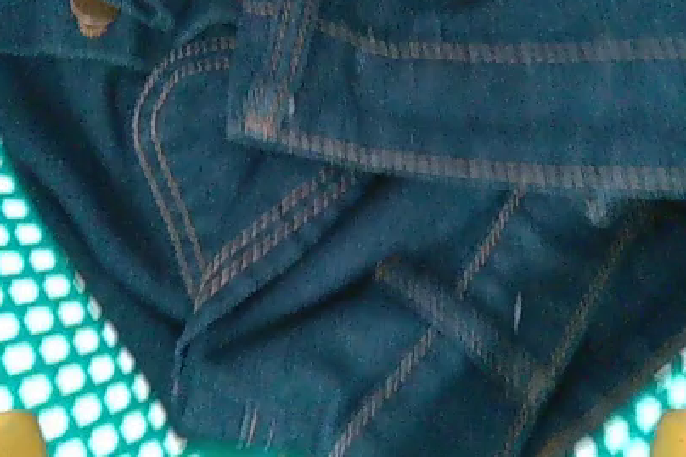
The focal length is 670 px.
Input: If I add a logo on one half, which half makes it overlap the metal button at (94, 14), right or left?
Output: Left
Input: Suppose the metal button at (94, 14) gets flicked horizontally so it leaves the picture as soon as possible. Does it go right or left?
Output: Left
